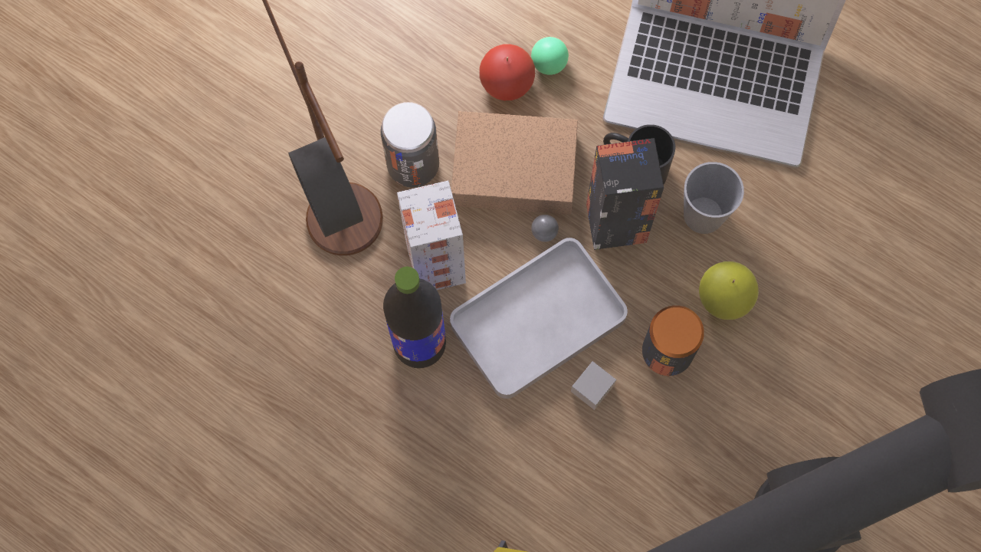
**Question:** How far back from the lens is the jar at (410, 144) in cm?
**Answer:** 192cm

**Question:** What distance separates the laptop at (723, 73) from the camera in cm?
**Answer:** 210cm

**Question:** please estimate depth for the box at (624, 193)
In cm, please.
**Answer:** 182cm

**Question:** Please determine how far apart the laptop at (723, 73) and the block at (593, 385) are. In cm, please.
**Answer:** 53cm

